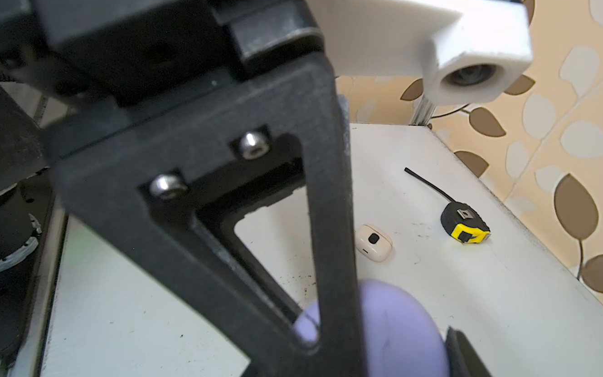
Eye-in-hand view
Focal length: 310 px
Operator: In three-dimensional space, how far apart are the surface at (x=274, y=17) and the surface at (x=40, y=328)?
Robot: 34.1 cm.
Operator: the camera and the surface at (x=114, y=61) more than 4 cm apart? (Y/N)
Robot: Y.
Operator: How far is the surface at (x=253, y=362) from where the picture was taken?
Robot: 7.9 cm.
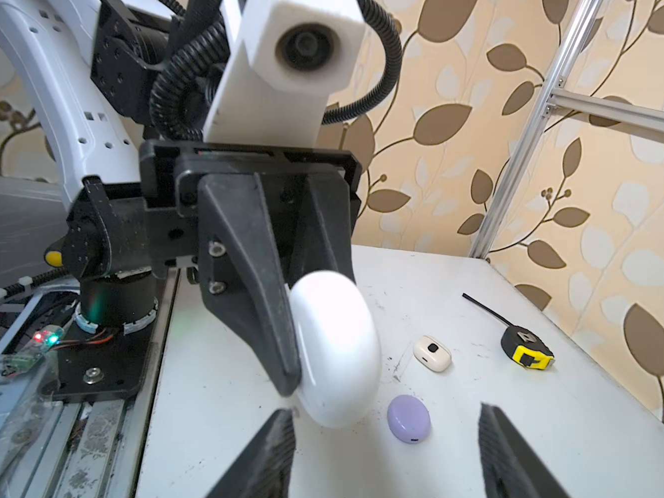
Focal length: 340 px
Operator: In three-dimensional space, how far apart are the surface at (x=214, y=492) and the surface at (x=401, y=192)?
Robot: 75.5 cm.
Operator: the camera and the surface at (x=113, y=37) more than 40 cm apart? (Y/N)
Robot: N.
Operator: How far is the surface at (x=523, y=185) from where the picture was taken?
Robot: 81.1 cm.
